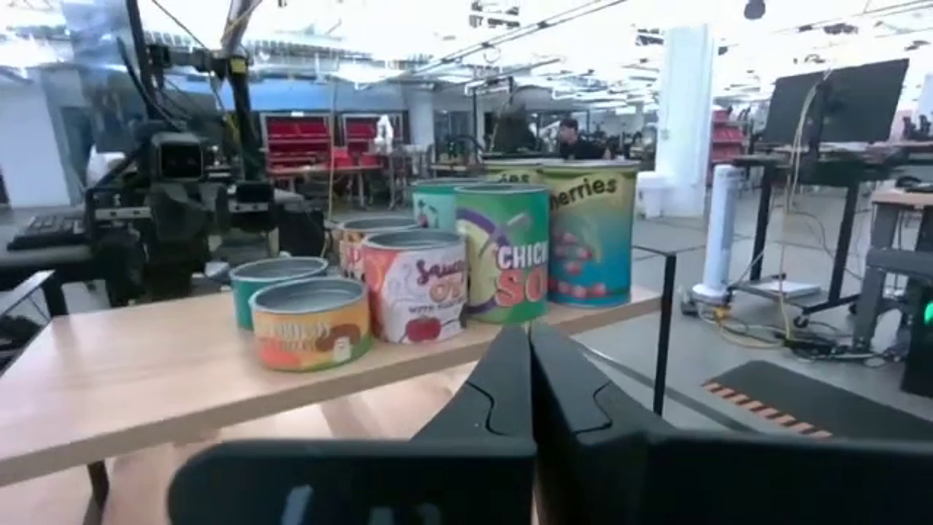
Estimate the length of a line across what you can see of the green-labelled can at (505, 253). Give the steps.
Physical span ≈ 5.6 cm
Edge pixels: (468, 253), (548, 253)
Span in the image = 548 − 468 = 80 px
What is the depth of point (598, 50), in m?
3.88
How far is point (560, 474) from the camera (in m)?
0.07
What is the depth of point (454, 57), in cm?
372.1
